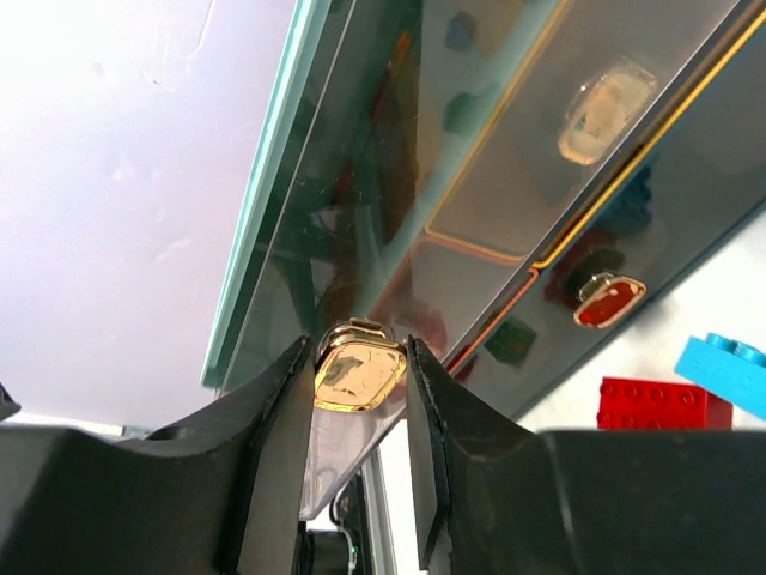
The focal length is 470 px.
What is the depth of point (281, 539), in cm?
8.4
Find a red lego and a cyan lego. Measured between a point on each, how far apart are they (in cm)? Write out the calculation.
Red lego: at (634, 404), depth ≈ 25.0 cm
Cyan lego: at (724, 365), depth ≈ 20.2 cm
Difference in the image plane ≈ 3.1 cm
Depth difference = 25.0 - 20.2 = 4.8 cm
Distance = √(difference in the image plane² + depth difference²) = √(3.1² + 4.8²) = 5.7 cm
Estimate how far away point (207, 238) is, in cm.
63.0
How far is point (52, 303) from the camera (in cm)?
66.8
